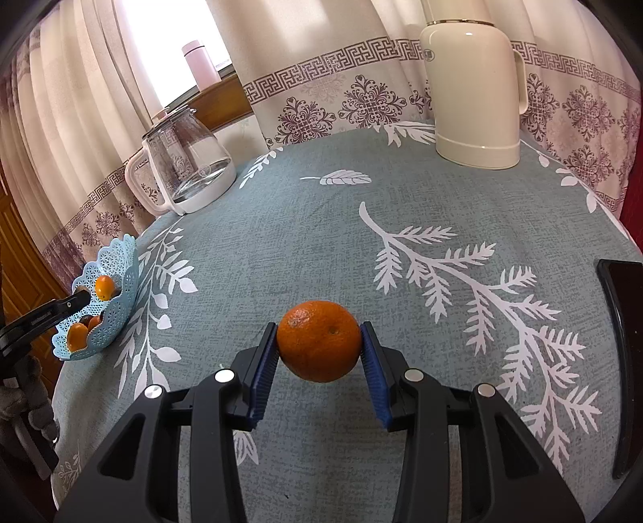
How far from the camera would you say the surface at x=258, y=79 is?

38.5 cm

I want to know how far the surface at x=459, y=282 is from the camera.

14.5 cm

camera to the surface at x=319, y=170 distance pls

33.3 cm

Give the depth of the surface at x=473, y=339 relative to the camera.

11.7 cm

